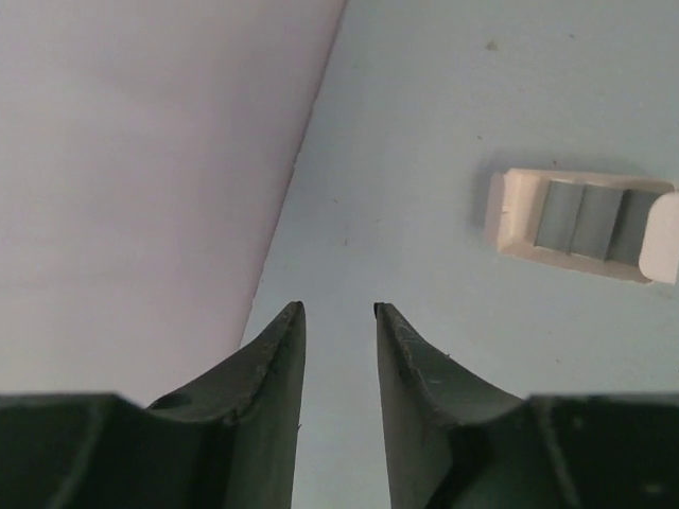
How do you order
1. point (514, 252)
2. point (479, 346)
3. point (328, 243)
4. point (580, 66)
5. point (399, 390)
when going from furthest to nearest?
point (328, 243) > point (479, 346) > point (514, 252) > point (580, 66) > point (399, 390)

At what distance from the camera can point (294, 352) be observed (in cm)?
10.6

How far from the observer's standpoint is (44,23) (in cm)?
15.8

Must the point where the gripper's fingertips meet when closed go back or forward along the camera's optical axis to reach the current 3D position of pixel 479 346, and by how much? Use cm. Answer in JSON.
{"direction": "forward", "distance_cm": 5.4}

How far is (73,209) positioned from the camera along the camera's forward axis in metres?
0.201

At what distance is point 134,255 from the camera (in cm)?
23.6

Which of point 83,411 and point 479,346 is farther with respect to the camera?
point 479,346

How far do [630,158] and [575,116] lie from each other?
2.5cm

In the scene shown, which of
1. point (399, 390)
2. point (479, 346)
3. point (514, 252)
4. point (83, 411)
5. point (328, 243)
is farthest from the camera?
point (328, 243)

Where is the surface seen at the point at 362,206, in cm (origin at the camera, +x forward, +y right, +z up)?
(24.1, 1.2, 2.5)

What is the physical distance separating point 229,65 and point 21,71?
0.272ft

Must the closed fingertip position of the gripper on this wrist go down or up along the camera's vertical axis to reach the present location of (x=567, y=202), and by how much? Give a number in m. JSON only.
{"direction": "up", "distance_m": 0.038}

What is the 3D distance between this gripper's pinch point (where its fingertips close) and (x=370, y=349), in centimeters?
10.7

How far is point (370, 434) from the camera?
10.10 inches

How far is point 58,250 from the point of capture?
0.680 feet

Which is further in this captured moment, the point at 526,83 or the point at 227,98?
the point at 227,98

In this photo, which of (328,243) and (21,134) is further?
(328,243)

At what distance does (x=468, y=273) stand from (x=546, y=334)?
0.041 m

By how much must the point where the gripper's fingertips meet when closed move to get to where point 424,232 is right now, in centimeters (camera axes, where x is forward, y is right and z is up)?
(6.7, 4.0, 2.9)

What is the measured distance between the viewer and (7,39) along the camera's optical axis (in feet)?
0.507

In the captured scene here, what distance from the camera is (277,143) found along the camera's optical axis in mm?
258

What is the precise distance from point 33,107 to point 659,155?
0.223 m

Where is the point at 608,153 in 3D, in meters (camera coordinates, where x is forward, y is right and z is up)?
(0.160, 0.096, 0.036)

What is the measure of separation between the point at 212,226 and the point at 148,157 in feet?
0.195

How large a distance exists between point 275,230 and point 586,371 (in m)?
0.190

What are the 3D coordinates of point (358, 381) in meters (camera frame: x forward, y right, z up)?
(0.259, 0.011, -0.072)

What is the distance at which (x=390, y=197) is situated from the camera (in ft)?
0.746
